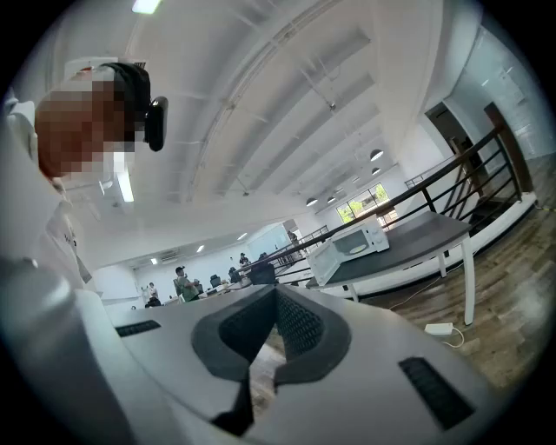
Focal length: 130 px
Query: Camera-to-point (325, 121) range in feet?
Result: 8.9 ft
Query: From the camera's point of view, which is nearer: point (340, 123) or point (288, 100)?
Result: point (288, 100)
Query: Along the viewing direction, how far away is point (360, 129) in feet?
Result: 10.5 ft
Query: What's the camera's distance to point (191, 147) in feet?
Result: 7.2 ft
